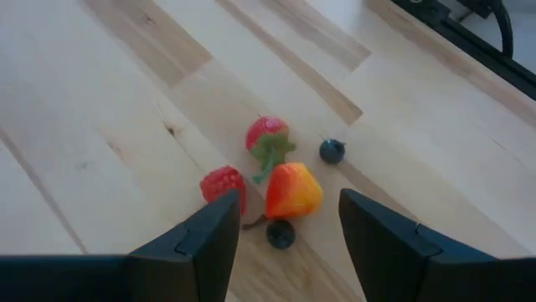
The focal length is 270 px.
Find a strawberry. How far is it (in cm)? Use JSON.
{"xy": [268, 135], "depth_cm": 14.7}
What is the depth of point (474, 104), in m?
0.184
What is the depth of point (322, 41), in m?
0.197
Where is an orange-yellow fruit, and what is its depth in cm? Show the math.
Pixel: (292, 192)
Opposite edges: (267, 190), (322, 190)
Apparent size = 322 − 267 = 55 px
True size ≈ 2.8 cm
Depth = focal length × true size / apparent size = 270 × 2.8 / 55 = 13.7 cm
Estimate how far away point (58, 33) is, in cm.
18.8
